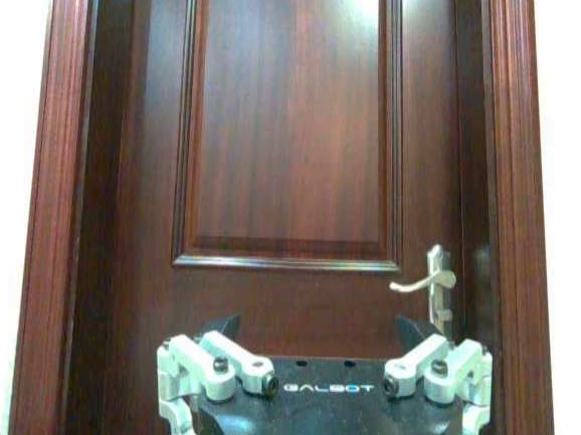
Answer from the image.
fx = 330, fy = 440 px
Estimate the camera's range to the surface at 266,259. approximately 63.5 cm
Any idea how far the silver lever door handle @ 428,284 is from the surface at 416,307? approximately 4.0 cm
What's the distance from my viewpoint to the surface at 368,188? approximately 63.4 cm
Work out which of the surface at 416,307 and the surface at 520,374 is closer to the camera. the surface at 520,374
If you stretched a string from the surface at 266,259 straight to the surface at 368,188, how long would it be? approximately 22.2 cm
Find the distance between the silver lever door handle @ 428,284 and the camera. approximately 60.7 cm
